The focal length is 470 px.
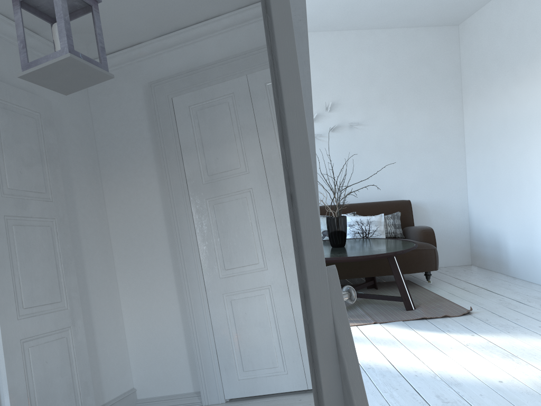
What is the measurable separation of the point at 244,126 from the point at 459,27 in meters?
5.67

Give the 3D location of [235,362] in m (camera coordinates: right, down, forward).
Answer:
(-0.04, 0.19, 0.58)

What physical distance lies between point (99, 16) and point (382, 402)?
2.14m

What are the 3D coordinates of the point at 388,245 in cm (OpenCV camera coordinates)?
(102, 29, 403)

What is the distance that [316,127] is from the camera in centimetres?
537

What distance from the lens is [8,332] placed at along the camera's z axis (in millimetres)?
429

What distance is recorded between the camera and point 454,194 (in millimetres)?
5522

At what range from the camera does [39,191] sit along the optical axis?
46 cm

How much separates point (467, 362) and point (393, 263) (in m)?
1.27

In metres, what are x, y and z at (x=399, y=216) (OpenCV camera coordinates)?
(1.40, 0.05, 5.09)

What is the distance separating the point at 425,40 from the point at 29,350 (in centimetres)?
579

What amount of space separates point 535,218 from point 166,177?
179 inches

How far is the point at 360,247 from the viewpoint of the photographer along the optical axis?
4025mm

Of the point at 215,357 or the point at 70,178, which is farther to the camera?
the point at 215,357

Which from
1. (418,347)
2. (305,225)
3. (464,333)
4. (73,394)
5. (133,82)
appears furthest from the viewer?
(464,333)

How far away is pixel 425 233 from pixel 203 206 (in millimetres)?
4438

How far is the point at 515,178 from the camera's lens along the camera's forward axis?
15.0 feet

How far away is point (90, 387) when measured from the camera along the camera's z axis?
1.54ft

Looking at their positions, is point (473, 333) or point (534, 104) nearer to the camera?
point (473, 333)

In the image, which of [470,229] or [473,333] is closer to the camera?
[473,333]

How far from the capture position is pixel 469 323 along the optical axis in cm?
332

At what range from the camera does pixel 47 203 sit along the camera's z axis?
1.52ft

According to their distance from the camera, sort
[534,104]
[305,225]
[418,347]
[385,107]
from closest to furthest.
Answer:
1. [305,225]
2. [418,347]
3. [534,104]
4. [385,107]
